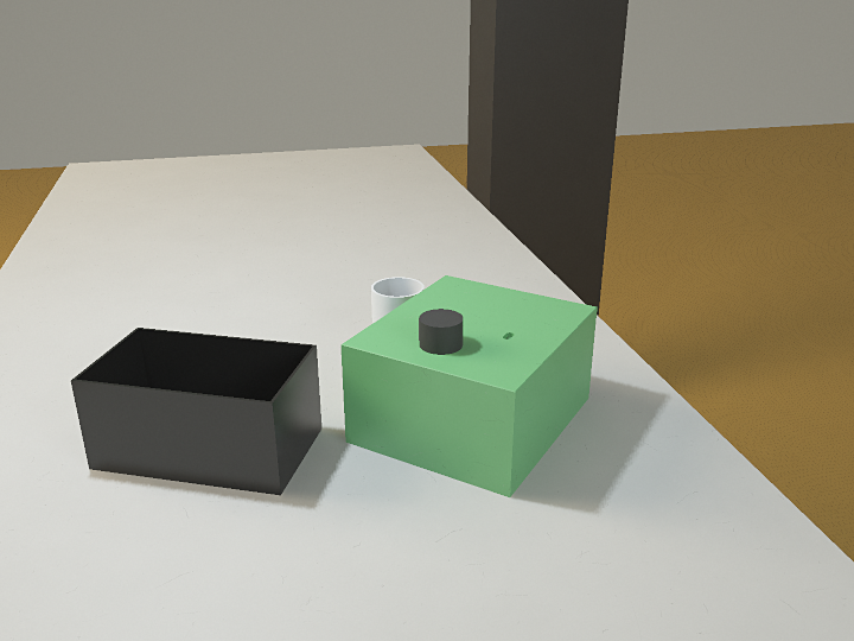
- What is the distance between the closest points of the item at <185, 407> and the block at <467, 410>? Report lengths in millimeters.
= 23
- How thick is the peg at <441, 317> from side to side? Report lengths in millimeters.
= 30
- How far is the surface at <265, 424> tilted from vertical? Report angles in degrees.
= 0
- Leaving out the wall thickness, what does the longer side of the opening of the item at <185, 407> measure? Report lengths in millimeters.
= 135
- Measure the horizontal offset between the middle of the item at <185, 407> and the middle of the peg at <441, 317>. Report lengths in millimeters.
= 165
